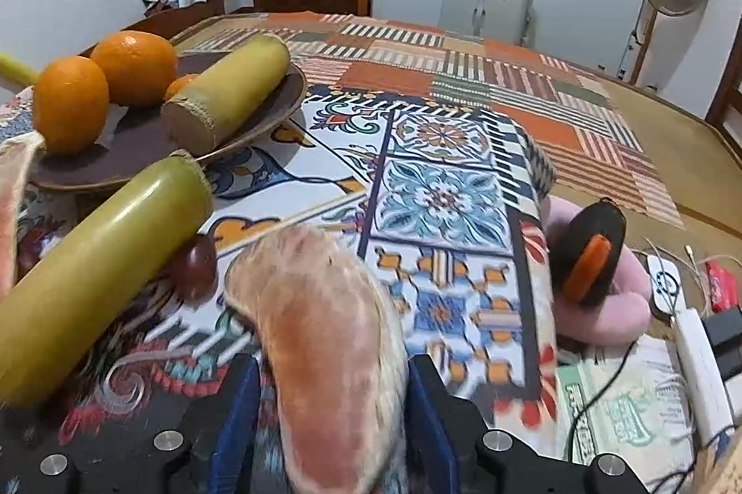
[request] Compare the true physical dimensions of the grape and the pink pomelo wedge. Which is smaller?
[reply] The grape.
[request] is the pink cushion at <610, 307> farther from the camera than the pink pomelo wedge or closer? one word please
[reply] Farther.
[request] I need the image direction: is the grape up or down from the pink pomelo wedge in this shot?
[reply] Up.
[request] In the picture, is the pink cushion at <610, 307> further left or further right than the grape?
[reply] Right.
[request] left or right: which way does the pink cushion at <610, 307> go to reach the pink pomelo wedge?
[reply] Left.
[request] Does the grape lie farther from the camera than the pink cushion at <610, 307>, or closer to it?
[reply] Closer.
